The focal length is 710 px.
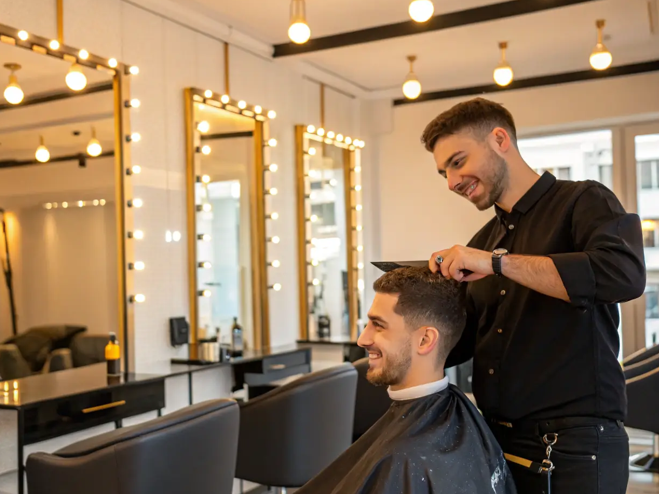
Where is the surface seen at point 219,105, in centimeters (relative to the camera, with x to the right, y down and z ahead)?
(-63, -82, 408)

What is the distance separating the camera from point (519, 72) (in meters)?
5.35

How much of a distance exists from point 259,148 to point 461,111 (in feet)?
10.2

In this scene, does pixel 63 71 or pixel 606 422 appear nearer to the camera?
pixel 606 422

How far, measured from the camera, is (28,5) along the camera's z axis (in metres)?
2.94

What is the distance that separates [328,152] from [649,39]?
229 centimetres

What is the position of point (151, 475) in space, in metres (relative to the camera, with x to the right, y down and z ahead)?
(-0.47, 0.60, 1.84)

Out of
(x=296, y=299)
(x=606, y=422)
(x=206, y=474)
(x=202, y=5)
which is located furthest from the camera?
(x=296, y=299)

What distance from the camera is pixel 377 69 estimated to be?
16.8 feet

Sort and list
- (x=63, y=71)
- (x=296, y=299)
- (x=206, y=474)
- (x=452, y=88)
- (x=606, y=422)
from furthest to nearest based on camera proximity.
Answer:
(x=452, y=88) → (x=296, y=299) → (x=63, y=71) → (x=206, y=474) → (x=606, y=422)

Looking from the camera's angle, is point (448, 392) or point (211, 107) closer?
point (448, 392)

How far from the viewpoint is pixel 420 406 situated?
1472mm

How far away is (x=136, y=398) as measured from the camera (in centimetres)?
288

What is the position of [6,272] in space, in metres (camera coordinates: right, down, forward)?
(-1.28, 0.10, 2.76)

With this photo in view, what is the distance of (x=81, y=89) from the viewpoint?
10.4 ft

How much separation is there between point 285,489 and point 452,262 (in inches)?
80.9

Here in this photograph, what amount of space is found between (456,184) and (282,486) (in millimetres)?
1595

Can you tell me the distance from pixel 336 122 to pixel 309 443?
3.30 meters

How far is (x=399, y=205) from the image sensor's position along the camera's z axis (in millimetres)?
6003

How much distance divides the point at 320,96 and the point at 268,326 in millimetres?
1838

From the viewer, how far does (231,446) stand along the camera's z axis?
2122 mm

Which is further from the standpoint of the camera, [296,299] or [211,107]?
[296,299]

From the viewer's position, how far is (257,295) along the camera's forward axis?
439cm
